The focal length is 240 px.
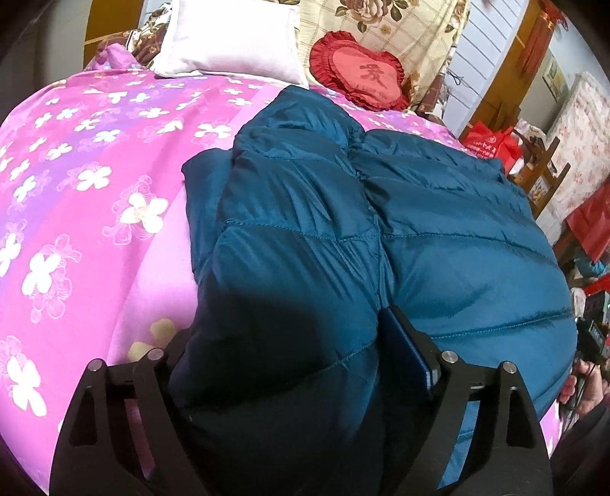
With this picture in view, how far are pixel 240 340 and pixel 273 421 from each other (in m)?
0.031

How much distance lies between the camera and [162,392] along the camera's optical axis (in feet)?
0.169

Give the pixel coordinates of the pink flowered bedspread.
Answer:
(95, 190)

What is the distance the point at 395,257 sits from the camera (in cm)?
11.6

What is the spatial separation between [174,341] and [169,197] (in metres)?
0.124

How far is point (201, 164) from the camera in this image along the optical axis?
144 millimetres

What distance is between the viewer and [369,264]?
0.354 feet

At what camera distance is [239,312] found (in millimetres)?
78

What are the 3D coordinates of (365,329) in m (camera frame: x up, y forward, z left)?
(-0.035, 0.095, -0.028)

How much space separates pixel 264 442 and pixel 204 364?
3.2 centimetres

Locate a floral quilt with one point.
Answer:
(70, 159)

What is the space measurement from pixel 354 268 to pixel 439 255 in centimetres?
5.5

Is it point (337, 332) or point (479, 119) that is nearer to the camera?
point (337, 332)

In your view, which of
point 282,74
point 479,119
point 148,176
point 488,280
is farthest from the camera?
point 479,119

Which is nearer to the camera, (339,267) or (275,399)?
(275,399)

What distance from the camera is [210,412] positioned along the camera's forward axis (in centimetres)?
5.8

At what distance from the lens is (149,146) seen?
0.620 ft

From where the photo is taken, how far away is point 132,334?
94 millimetres

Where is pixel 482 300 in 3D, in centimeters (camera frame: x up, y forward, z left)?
(-3.0, 10.6, -10.7)

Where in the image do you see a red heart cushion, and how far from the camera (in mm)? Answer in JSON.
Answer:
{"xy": [358, 72], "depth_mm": 681}

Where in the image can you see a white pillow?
(228, 41)
